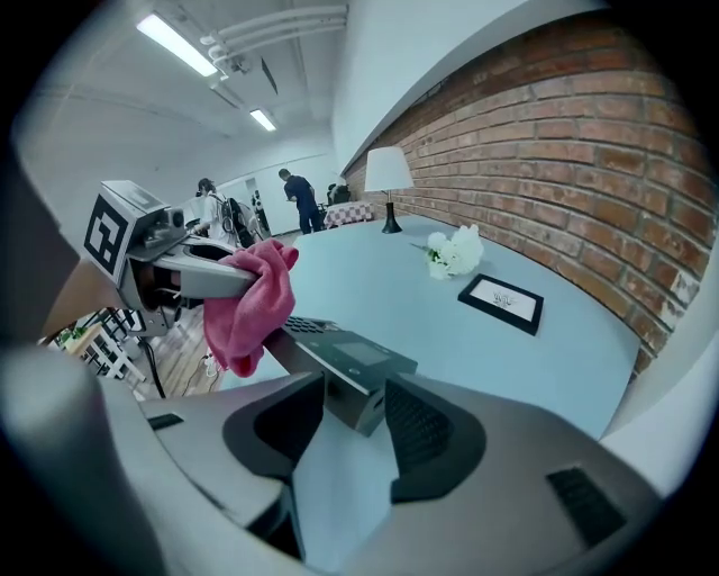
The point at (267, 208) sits 409.5 centimeters from the camera.
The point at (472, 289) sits 30.2 centimeters from the camera.
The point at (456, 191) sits 63.4 centimeters from the camera.
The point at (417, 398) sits 7.3 centimeters from the camera.
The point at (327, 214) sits 199.0 centimeters from the camera.
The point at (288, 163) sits 367.3 centimeters from the camera.
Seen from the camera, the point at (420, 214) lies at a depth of 99.5 centimeters.
